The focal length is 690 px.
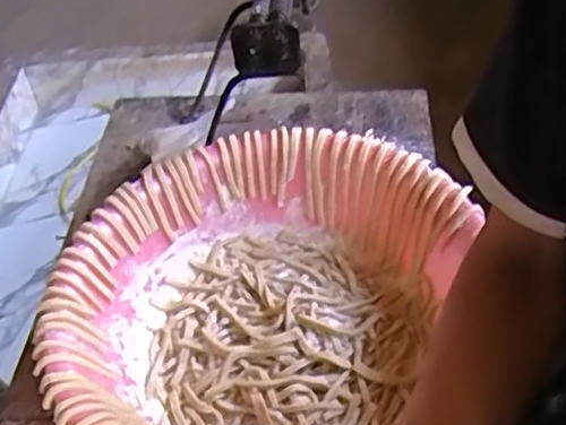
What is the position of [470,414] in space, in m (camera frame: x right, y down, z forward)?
(0.117, 0.126, 0.426)

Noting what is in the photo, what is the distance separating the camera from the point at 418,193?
28.32 inches

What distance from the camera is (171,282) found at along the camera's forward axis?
2.553 ft

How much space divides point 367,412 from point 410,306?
0.423 feet

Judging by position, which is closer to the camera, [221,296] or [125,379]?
[125,379]

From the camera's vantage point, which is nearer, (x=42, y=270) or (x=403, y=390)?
(x=403, y=390)

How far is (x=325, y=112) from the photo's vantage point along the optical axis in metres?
0.997

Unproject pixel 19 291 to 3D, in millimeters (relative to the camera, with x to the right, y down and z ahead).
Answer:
(-743, 222, 1971)

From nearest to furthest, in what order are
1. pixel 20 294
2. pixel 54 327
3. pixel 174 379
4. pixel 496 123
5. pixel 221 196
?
pixel 496 123
pixel 54 327
pixel 174 379
pixel 221 196
pixel 20 294

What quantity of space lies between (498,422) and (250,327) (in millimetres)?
344

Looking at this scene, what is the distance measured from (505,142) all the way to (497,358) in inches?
5.26

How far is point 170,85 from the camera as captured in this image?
2.338m

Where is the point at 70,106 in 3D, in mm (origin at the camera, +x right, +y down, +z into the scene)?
(-739, -369, 2427)

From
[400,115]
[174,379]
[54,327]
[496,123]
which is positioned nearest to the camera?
[496,123]

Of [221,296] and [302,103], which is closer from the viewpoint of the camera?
[221,296]

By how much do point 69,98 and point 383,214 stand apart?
190.9 centimetres

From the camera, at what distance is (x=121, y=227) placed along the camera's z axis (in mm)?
732

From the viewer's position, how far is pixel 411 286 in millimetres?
735

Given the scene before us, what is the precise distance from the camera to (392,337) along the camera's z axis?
702 millimetres

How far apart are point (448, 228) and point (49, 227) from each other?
5.722 ft

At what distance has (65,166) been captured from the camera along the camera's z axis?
2.302 meters

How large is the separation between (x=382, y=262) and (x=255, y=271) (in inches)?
5.60

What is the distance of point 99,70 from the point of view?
237.1cm
